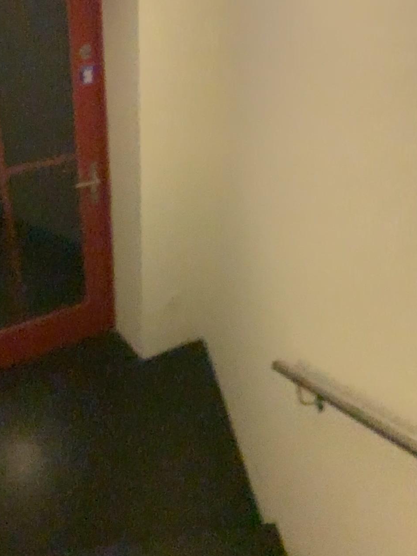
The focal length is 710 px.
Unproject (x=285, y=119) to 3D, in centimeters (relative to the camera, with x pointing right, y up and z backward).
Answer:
(25, 52, -234)

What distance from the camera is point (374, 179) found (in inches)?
67.4

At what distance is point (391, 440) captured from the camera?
1.74m

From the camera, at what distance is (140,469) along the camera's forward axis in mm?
3208

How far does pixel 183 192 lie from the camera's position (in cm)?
345

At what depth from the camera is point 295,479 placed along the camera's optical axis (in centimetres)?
260

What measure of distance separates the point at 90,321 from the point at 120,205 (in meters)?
0.81

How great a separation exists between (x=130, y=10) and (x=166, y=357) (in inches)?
72.6

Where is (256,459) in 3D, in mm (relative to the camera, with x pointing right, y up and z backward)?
(209, -801, -3135)

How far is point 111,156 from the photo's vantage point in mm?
3380

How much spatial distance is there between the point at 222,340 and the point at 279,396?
0.87 m

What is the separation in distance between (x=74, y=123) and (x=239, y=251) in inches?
41.9

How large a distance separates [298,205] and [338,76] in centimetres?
52

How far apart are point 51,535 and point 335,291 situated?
1589 mm

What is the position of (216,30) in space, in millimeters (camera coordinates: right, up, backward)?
(32, 1035, -2988)

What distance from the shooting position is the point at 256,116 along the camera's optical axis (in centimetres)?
266

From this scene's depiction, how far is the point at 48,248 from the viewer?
177 inches

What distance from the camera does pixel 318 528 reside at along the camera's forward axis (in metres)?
2.38
